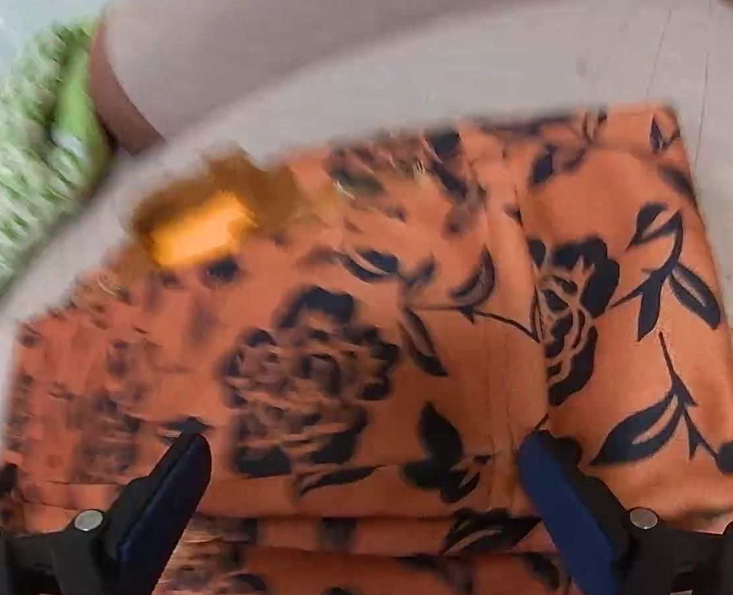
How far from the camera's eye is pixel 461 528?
0.327 feet

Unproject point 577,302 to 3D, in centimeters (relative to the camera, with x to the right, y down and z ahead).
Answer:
(6.6, 0.1, 11.6)

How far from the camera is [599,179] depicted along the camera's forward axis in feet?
0.431

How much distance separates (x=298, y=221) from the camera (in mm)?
194

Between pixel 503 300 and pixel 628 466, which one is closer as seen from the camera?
pixel 628 466

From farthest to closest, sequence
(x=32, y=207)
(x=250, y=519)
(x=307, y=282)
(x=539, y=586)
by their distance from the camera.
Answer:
1. (x=32, y=207)
2. (x=307, y=282)
3. (x=250, y=519)
4. (x=539, y=586)

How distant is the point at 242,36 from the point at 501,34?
25.9cm

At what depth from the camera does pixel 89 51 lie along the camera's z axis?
0.393 meters

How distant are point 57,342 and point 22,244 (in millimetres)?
265

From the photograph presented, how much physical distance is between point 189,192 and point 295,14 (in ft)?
0.766

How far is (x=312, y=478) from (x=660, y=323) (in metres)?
0.119

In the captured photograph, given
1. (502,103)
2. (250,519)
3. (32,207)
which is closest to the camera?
(250,519)

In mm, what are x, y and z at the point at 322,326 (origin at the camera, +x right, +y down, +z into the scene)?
(-17, 11, 153)

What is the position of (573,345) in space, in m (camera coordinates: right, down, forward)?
(0.062, 0.014, 0.111)

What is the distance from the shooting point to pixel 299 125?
0.277m

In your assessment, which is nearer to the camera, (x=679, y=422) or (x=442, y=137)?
(x=679, y=422)

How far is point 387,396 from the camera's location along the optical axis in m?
0.129

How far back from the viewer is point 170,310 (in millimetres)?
197

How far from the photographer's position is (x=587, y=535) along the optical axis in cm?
6.5

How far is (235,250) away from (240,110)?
240mm

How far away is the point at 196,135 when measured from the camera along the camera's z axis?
38.5 centimetres
